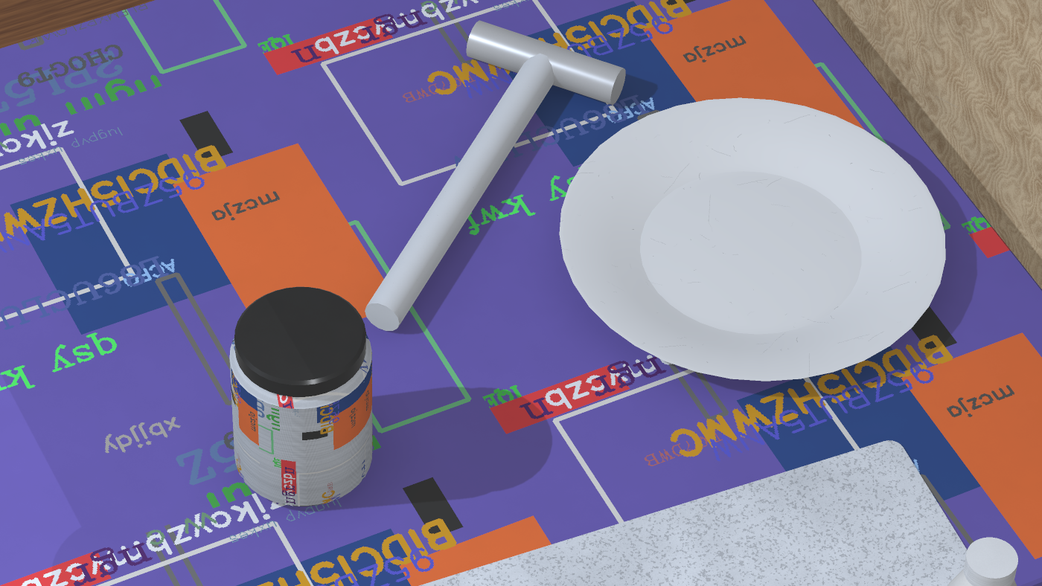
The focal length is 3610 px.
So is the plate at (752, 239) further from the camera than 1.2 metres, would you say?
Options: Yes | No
Yes
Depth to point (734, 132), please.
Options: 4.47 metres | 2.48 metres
2.48 metres
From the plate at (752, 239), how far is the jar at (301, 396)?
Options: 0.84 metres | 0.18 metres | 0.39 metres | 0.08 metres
0.39 metres
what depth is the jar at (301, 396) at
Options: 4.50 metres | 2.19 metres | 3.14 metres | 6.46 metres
2.19 metres
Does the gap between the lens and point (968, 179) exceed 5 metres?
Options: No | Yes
No
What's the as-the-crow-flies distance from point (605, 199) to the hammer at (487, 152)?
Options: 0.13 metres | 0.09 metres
0.09 metres
